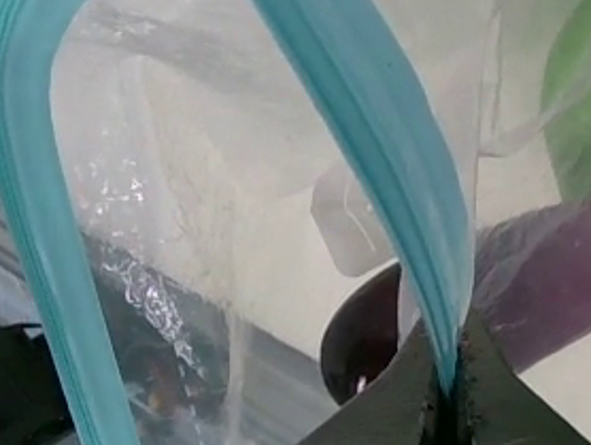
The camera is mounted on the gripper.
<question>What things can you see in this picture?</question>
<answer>A clear bag with blue-green edging, dark gripper fingers, a shiny dark rounded object, and some green and purple shapes behind the bag.</answer>
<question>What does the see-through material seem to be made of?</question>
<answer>Clear, thin plastic</answer>
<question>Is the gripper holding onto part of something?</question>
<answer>Yes, its dark fingers are pinching a strip along the edge of something.</answer>
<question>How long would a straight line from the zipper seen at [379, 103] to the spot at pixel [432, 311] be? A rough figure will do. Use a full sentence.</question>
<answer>The actual distance between the zipper seen at [379, 103] and the spot at pixel [432, 311] is close to 3 centimeters.</answer>
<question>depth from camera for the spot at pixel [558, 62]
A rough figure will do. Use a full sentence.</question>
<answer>From the lens, the spot at pixel [558, 62] is about 32 centimeters away.</answer>
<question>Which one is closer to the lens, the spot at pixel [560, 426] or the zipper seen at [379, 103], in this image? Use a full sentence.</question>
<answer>When the spot at pixel [560, 426] and the zipper seen at [379, 103] are compared by distance to the camera, the closer is the spot at pixel [560, 426].</answer>
